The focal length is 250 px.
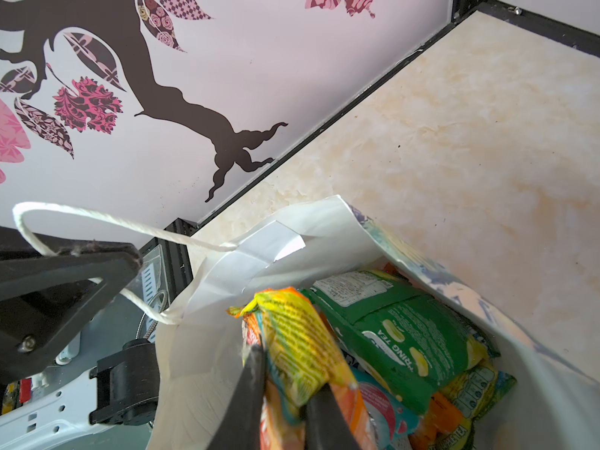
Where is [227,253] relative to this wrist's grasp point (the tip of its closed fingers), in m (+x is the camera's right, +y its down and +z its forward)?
(-0.042, -0.028, 0.076)

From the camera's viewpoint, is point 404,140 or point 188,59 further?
point 404,140

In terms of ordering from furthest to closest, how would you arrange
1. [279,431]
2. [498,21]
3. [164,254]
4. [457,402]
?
[164,254] > [498,21] > [457,402] > [279,431]

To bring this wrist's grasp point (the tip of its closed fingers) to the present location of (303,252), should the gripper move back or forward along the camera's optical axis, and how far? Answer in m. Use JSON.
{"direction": "forward", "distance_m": 0.104}

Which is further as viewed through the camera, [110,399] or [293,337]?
[110,399]

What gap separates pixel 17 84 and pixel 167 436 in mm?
439

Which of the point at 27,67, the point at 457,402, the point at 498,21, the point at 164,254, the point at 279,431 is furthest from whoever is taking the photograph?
the point at 164,254

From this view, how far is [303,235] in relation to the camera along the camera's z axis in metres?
0.18

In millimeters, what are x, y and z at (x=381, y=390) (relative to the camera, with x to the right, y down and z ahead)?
(56, 107, 185)

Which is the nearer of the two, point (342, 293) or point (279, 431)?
point (279, 431)

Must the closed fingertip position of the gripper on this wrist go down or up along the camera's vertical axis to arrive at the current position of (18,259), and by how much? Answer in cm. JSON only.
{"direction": "up", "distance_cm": 3.0}

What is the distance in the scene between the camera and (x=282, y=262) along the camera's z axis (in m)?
0.20

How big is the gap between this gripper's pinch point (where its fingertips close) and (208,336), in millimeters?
115

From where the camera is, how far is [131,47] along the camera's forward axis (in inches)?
12.74

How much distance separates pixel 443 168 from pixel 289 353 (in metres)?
0.40

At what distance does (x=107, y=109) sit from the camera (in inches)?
14.32

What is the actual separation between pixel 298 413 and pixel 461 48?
57.1cm

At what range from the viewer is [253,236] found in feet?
0.55

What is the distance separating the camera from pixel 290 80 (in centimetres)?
46.6

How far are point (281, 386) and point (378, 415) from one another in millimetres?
138

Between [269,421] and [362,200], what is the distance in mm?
375

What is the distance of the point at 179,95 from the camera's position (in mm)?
397

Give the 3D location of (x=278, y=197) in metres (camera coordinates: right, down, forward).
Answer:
(-0.045, -0.053, 0.494)

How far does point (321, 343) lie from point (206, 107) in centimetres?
45.4

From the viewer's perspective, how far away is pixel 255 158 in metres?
0.57

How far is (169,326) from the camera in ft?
0.55

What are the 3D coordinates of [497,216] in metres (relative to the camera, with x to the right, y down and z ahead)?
(0.252, -0.011, 0.344)
